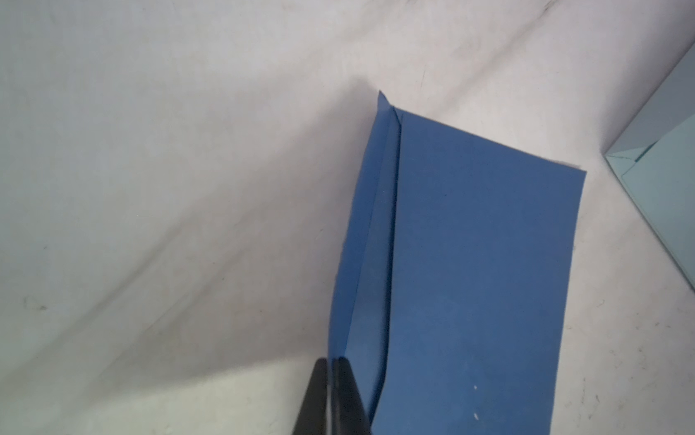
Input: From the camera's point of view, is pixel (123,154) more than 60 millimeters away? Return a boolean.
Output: True
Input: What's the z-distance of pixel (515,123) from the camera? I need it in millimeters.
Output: 146 millimeters.
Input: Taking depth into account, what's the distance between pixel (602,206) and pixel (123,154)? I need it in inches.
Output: 9.1 inches.
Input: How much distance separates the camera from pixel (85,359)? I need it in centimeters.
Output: 9.6 centimeters.
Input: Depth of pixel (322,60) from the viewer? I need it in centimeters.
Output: 12.2 centimeters.
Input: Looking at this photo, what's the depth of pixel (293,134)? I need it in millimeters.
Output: 117 millimeters.
